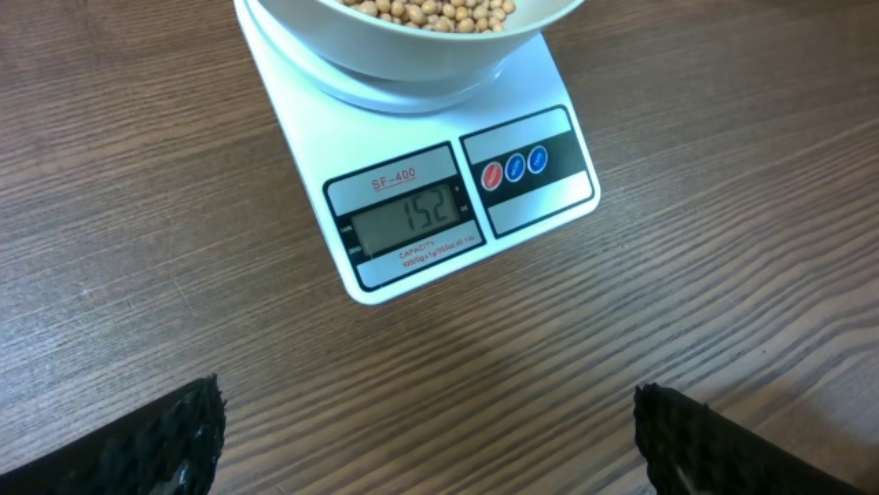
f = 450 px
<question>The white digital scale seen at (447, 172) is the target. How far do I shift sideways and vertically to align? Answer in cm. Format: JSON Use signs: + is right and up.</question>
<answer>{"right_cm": 0.3, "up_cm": 0.8}</answer>
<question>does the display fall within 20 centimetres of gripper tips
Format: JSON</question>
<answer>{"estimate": true}</answer>
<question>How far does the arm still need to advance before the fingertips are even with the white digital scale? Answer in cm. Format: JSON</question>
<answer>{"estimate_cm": 14.7}</answer>
